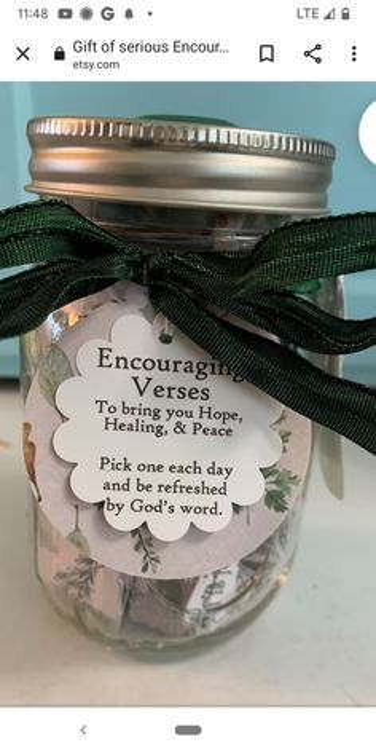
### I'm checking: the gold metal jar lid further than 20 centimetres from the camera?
yes

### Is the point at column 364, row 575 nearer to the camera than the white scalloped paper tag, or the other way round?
the white scalloped paper tag

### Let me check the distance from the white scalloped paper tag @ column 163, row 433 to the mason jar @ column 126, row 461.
~1.2 centimetres

